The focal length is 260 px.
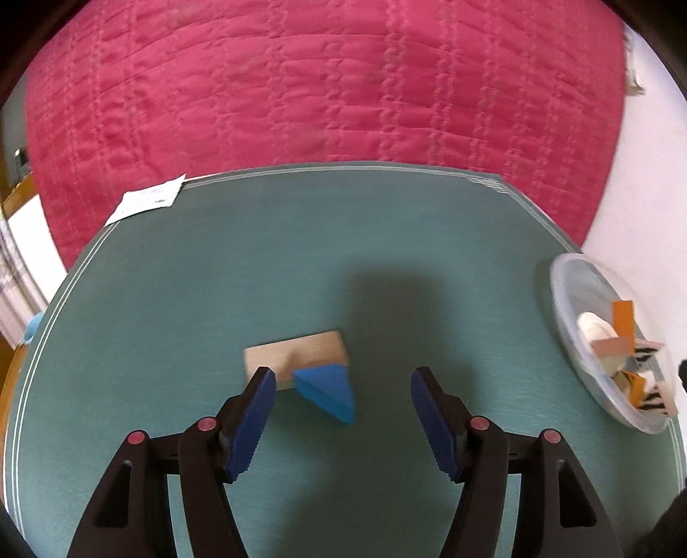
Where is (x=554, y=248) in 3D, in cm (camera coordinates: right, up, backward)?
(29.8, 7.5, -28.5)

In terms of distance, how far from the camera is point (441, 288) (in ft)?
0.709

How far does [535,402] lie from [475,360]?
0.191 feet

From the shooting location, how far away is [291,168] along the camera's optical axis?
397mm

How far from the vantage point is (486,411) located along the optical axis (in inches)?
5.57

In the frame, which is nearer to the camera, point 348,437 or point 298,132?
point 348,437

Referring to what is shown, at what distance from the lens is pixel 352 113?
380 millimetres

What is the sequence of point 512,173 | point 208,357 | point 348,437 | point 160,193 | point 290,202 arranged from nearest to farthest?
point 348,437
point 208,357
point 290,202
point 160,193
point 512,173

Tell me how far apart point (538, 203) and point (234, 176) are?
70.1 cm

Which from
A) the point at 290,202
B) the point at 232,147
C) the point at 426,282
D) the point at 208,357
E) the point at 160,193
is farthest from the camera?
the point at 232,147

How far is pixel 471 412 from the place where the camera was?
0.464 ft

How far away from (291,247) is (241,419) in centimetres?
19.3

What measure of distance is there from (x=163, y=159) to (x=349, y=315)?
19.02 inches

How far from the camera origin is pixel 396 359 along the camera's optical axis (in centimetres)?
16.9

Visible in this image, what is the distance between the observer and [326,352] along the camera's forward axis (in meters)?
0.154

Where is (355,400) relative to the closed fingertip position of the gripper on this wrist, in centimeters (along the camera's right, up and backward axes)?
(0.6, -2.4, -1.8)

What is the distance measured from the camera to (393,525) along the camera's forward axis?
0.097 meters

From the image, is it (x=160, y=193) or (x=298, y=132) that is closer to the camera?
(x=160, y=193)

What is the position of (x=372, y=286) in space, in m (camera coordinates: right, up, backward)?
(0.022, 0.012, -0.215)

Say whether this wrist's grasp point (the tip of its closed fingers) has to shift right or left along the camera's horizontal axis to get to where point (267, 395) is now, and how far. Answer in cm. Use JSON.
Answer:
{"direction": "left", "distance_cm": 3.2}

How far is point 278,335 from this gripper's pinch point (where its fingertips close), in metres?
0.067

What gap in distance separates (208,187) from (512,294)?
44.1 centimetres

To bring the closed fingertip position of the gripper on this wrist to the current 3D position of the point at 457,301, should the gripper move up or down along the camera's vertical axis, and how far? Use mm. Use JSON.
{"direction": "up", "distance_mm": 35}

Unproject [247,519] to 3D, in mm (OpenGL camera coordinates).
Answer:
(-51, -113, -95)

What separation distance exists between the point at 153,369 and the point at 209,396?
0.179ft

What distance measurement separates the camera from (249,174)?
15.10 inches

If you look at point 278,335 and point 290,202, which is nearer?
point 278,335
